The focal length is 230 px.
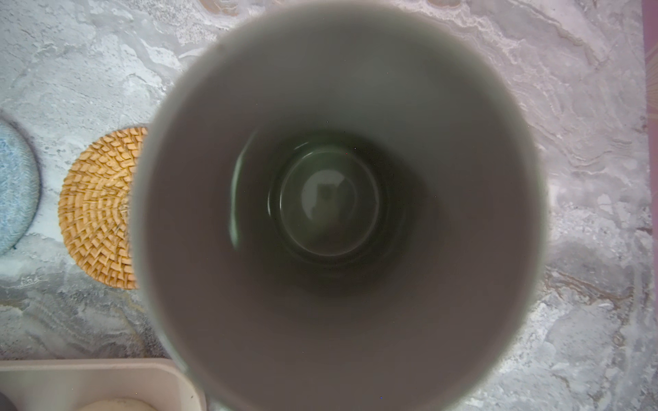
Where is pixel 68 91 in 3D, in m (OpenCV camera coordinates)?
(-0.191, -0.074, 0.168)

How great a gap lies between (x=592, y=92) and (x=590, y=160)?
0.053m

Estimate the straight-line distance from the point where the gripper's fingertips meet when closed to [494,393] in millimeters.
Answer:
176

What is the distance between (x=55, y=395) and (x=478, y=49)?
390 millimetres

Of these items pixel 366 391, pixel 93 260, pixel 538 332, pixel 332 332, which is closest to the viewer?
pixel 366 391

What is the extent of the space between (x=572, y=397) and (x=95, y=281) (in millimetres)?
369

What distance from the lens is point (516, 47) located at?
0.619 feet

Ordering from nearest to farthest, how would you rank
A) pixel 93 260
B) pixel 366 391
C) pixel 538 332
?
pixel 366 391, pixel 93 260, pixel 538 332

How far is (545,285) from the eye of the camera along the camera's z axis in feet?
0.599

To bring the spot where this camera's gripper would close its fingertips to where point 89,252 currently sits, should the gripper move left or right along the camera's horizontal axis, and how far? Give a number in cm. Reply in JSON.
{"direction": "left", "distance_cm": 16.6}

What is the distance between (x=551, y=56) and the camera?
19.0 centimetres

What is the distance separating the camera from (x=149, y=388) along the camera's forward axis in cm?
16.0

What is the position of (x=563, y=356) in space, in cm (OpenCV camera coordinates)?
(18.4, 11.5, 18.2)

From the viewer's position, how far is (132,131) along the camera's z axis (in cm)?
16.5

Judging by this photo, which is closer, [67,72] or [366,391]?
[366,391]

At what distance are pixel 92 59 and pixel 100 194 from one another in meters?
0.095

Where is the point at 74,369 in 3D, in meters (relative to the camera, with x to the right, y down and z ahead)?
(-0.169, 0.105, 0.152)

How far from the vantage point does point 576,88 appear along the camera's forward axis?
19.0cm

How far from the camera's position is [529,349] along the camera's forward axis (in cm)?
18.0

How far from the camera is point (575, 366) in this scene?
0.182 meters

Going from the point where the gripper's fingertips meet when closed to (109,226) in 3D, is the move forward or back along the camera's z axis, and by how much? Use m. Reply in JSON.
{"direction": "forward", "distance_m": 0.067}

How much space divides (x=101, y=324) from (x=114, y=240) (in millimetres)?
57

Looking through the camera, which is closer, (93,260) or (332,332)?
(332,332)

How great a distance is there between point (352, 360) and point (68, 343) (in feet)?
0.719

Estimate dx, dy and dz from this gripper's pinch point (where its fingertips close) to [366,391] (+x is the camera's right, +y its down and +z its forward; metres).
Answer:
(0.010, -0.007, -0.039)

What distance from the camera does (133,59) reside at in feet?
0.562

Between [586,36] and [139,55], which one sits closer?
[139,55]
